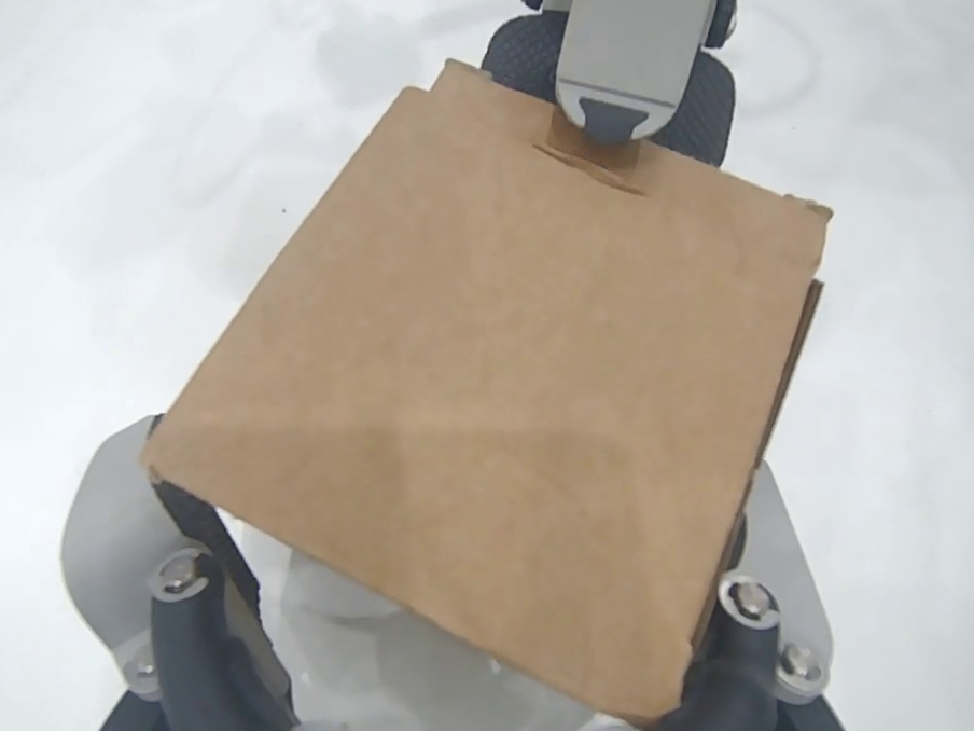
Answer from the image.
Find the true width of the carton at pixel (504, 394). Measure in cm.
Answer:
Around 8.2cm
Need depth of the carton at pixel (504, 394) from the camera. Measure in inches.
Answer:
Around 3.0in
